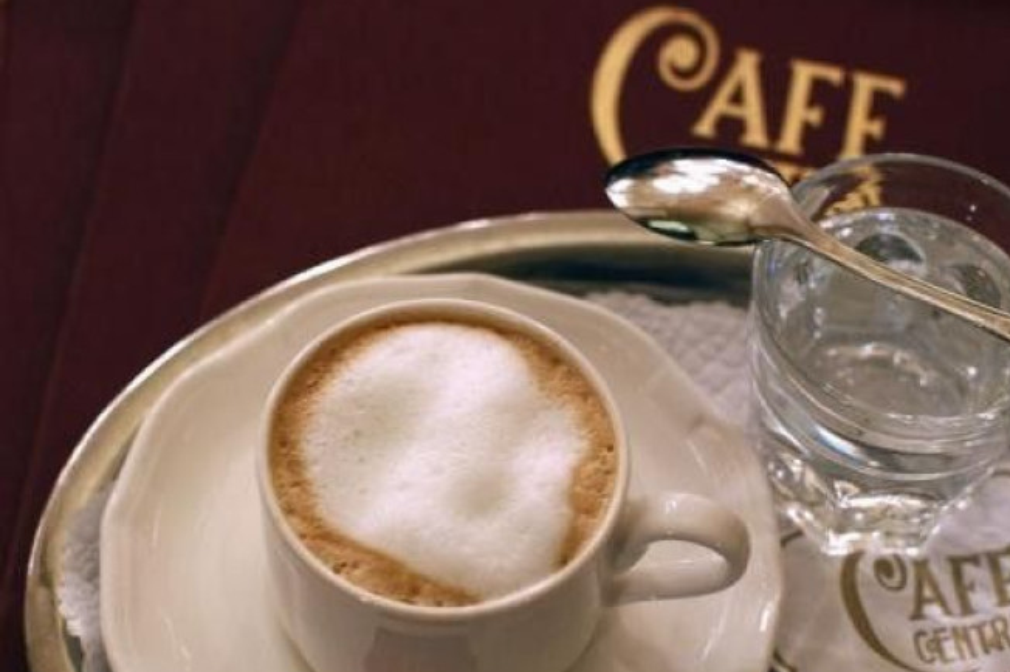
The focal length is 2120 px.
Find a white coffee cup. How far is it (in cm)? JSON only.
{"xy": [499, 624], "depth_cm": 42.4}
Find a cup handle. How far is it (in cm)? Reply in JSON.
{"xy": [683, 530], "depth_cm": 44.2}
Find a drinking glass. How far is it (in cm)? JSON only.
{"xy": [893, 353], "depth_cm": 53.6}
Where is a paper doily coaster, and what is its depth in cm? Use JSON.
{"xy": [962, 637], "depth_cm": 49.1}
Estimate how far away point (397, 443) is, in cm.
44.0
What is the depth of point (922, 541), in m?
0.51
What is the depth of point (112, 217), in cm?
57.4
